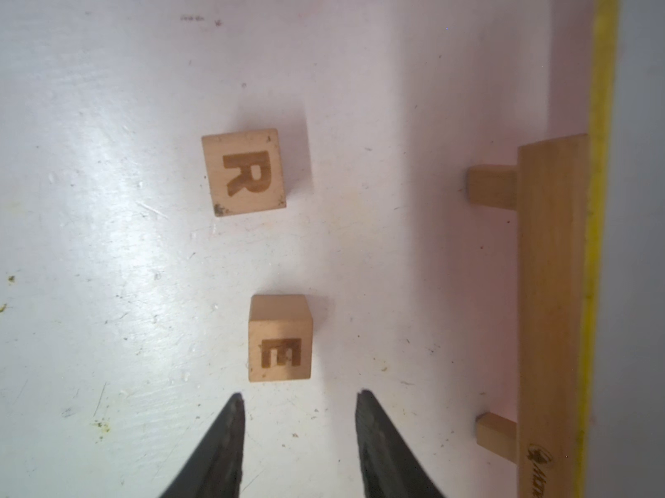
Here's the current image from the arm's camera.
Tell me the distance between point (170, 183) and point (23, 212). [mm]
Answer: 66
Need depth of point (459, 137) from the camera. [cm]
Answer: 16
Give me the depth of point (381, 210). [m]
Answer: 0.16
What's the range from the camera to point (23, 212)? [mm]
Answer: 115
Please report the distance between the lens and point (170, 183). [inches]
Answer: 5
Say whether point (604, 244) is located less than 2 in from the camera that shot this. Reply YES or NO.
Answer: NO
